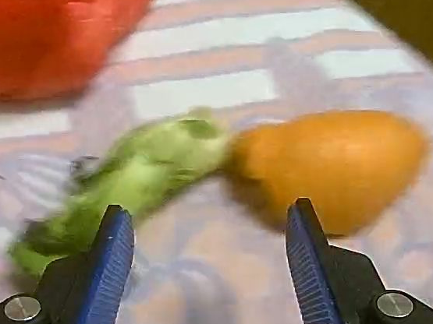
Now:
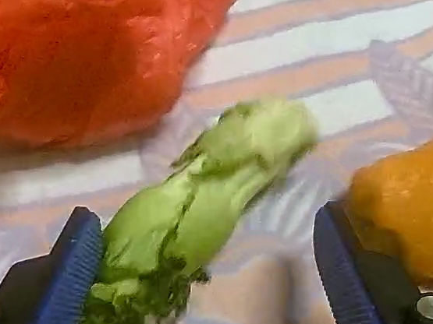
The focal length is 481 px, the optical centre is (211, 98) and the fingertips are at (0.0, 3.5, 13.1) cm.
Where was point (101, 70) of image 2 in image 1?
[44, 41]
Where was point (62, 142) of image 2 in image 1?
[8, 96]
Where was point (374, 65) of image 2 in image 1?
[270, 56]
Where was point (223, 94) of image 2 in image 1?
[140, 68]
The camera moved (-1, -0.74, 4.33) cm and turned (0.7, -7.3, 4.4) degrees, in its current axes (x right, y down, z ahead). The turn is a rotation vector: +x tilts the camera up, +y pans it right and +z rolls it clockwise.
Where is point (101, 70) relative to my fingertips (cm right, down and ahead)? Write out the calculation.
Match in image 1: (44, 41)
Lens distortion: too large to triangulate
Estimated depth ≈ 13.3 cm
Right of the camera = (x - centre x) · depth / focal length = (101 - 211) · 13.3 / 481 = -3.0 cm
Down from the camera = (y - centre y) · depth / focal length = (70 - 98) · 13.3 / 481 = -0.8 cm
Offset = (right, down, depth) - fingertips = (-3.0, -0.8, 13.3) - (0.0, 3.5, 13.1) = (-3.0, -4.3, 0.2) cm
Between the fingers? no
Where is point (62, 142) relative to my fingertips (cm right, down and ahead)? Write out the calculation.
Match in image 1: (8, 96)
Lens distortion: large, but it mostly cancels out here
Corrected for the turn = (8, 96) rotated by (-0.7, 7.3, -4.4) degrees = (77, 114)
Parallax in y = 114 - 142 = -28 px
Pixels from centre = 114 - 98 = 16 px
Depth = (focal length · move down - pixels from centre · move ahead) / parallax = (481 · (-0.74) - 16 · 4.33) / (-28) = (-355.94 - 69.28) / (-28) = -425.22 / (-28) = 15.2 cm
Right of the camera ≈ -4.9 cm
Down from the camera ≈ 1.5 cm
Offset = (right, down, depth) - fingertips = (-4.9, 1.5, 15.2) - (0.0, 3.5, 13.1) = (-4.9, -2.0, 2.1) cm
Between the fingers? no
